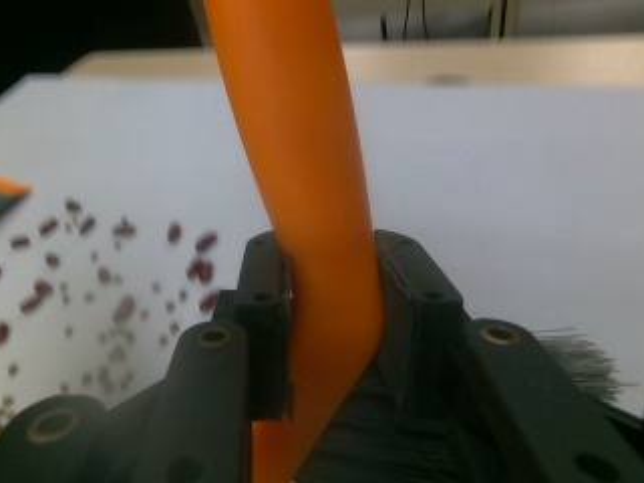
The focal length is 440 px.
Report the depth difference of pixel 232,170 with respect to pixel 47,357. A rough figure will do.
Something like 0.08 meters.
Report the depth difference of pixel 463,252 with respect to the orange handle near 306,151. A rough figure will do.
Something like 0.16 meters.
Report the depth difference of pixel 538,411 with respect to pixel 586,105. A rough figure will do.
Something like -0.24 meters.
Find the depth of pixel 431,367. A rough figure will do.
It's about 0.07 meters away.
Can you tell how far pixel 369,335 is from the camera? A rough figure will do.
It's 0.08 meters away.
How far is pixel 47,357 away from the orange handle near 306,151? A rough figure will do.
That's roughly 0.25 meters.
